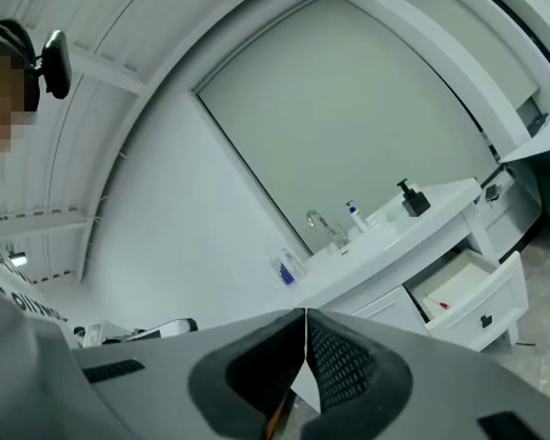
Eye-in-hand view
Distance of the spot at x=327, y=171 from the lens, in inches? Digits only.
44.0
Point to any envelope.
not in frame
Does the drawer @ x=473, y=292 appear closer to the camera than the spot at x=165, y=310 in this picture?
yes
